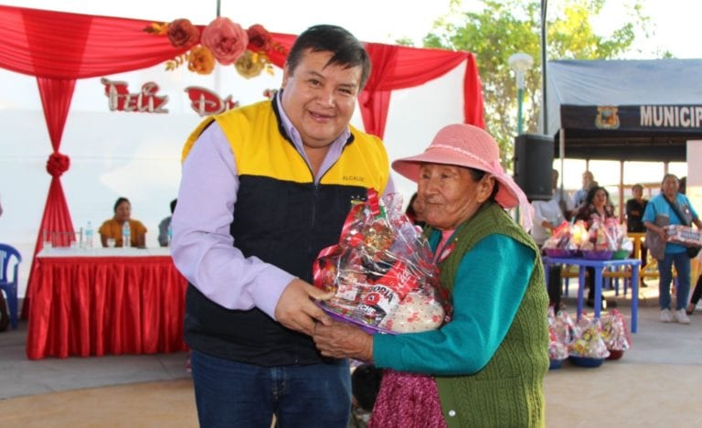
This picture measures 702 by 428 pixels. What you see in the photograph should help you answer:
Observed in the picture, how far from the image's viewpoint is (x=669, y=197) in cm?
863

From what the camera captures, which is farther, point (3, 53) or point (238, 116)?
point (3, 53)

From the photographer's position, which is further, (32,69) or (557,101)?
(557,101)

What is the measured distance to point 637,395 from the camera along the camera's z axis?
5.11 metres

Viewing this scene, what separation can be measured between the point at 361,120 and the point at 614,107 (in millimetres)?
3865

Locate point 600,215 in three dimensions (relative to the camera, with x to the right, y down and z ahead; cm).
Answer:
(318, 2, 923)

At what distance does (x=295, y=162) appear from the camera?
178 cm

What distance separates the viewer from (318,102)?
176 centimetres

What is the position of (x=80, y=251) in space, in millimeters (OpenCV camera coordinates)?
(-2234, 314, 5992)

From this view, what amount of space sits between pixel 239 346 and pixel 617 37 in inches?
917

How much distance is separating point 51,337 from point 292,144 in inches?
190

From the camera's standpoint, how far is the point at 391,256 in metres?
1.64

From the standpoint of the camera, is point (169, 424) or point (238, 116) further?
point (169, 424)

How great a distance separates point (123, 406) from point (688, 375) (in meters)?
4.27

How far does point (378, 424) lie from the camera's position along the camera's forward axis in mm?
1892

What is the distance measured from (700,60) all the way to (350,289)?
41.9 ft

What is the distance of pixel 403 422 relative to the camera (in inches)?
71.3

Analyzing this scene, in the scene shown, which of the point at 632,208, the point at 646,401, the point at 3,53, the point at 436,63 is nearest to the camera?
the point at 646,401

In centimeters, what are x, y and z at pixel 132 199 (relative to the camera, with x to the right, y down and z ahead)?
(-240, -16, 798)

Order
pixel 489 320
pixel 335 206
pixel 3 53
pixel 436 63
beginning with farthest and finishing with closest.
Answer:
pixel 436 63, pixel 3 53, pixel 335 206, pixel 489 320

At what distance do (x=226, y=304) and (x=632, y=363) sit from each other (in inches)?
209

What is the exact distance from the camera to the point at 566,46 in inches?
879

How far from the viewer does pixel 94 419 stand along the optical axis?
14.0 feet
